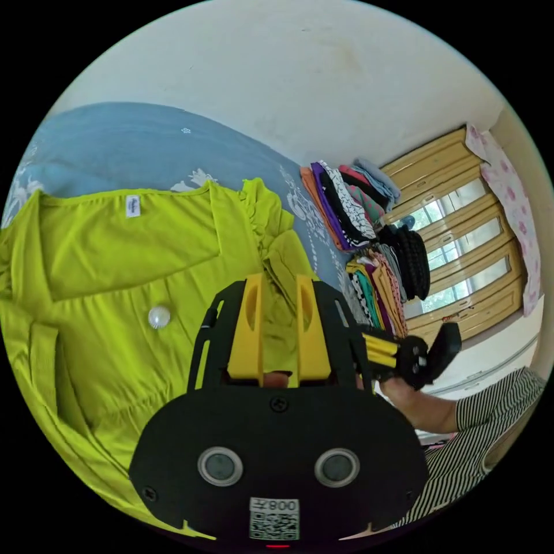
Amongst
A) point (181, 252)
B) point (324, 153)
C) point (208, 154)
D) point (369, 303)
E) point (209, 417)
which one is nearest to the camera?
point (209, 417)

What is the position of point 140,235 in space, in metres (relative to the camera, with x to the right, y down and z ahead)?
(-0.185, -0.062, 0.161)

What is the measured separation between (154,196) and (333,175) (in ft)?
2.37

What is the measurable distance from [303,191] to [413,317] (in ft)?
5.54

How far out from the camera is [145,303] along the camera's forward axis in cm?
14.7

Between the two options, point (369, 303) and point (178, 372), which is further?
point (369, 303)

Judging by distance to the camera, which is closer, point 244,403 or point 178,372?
point 244,403

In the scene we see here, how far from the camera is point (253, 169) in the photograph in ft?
1.39

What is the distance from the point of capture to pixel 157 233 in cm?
18.1

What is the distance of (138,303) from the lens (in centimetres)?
14.1

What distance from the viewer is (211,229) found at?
9.81 inches

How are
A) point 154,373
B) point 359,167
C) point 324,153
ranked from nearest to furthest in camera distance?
point 154,373 < point 324,153 < point 359,167

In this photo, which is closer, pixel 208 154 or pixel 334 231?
pixel 208 154

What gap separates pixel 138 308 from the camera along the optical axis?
0.457 feet

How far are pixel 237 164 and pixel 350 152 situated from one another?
37.72 inches

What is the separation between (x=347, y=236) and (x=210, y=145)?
2.025ft

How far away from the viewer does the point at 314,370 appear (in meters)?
0.06

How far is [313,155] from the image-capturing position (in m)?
0.80

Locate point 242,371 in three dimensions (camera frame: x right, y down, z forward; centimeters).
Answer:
(-1.6, 3.8, 6.2)

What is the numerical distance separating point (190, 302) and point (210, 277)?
0.05 metres

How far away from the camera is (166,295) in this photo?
0.554ft

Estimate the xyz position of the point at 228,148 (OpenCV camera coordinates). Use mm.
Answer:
(-154, -401, 373)

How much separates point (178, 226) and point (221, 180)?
0.18 metres
